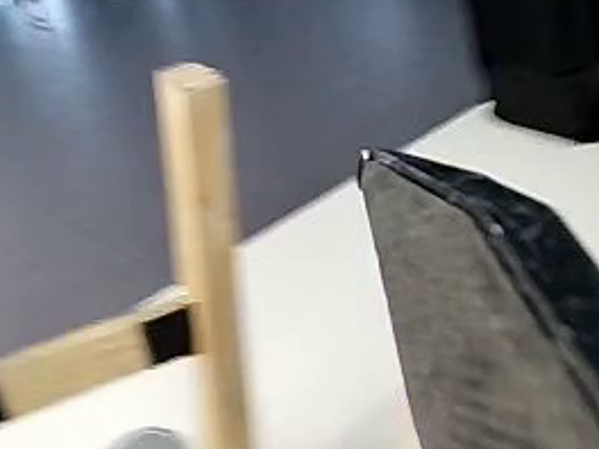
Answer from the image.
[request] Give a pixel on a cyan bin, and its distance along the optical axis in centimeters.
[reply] I can't see the cyan bin here.
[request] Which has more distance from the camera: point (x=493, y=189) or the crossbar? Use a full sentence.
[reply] In terms of distance to the camera, between the crossbar and point (x=493, y=189) the larger belongs to the crossbar.
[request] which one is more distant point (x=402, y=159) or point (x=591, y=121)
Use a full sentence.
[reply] Comparing point (x=402, y=159) with point (x=591, y=121), the object at greater depth is point (x=591, y=121).
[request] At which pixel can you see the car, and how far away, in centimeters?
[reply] No car in view, so I can't say.
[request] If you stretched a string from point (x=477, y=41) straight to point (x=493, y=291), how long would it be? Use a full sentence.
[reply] Point (x=477, y=41) and point (x=493, y=291) sit about 73.9 cm from each other.
